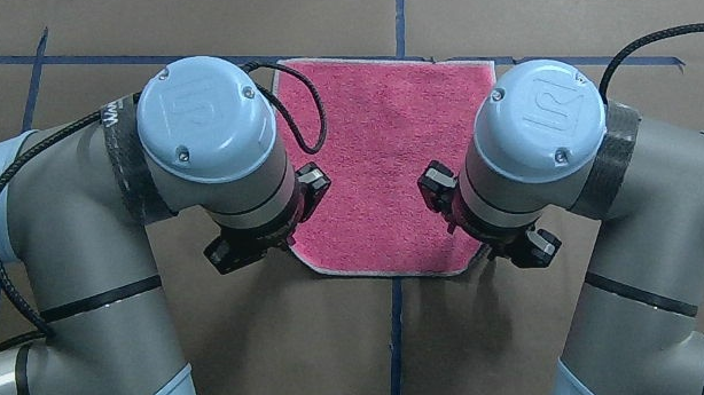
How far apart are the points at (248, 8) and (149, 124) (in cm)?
47.7
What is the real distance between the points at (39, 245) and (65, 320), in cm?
4.8
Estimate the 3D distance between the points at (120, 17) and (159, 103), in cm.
48.6
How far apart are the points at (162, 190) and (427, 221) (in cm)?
37.4
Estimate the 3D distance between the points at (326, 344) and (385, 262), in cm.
9.9
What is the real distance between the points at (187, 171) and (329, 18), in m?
0.468
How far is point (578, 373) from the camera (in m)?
0.513
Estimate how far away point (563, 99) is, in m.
0.492
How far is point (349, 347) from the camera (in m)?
0.787
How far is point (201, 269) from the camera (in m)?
0.811
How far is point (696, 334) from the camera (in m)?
0.520
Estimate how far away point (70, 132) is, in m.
0.496
